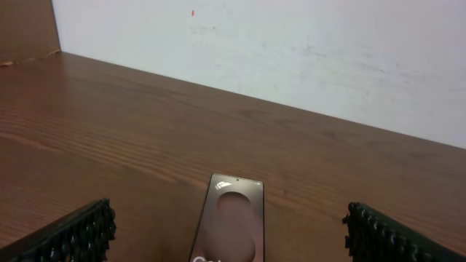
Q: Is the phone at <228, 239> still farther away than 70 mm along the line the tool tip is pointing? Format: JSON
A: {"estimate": true}
